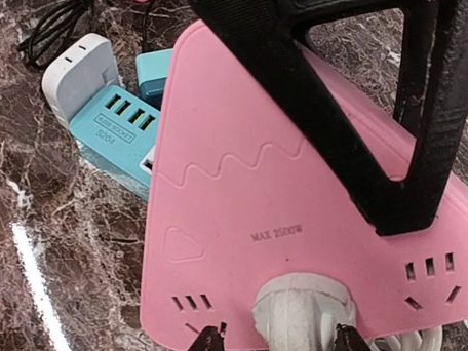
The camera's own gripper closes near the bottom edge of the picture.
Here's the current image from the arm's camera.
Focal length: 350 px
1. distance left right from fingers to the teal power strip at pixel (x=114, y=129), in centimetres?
left: 10.7 centimetres
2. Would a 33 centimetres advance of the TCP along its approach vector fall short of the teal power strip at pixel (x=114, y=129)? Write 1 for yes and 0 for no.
0
